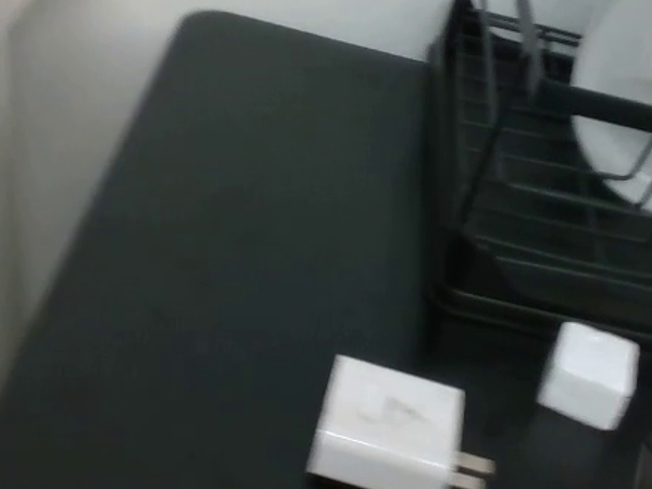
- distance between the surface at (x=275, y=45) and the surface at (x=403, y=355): 31.5 cm.
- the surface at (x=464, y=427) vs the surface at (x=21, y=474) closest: The surface at (x=21, y=474).
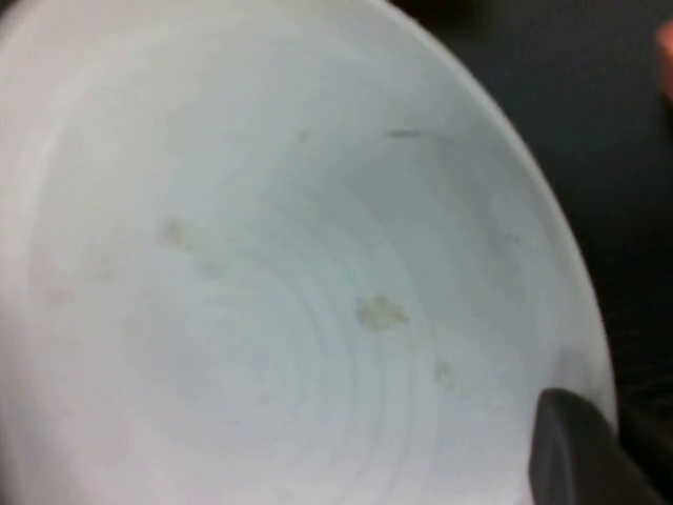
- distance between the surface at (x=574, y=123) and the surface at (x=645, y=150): 2.2 cm.
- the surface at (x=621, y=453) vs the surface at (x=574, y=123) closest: The surface at (x=621, y=453).
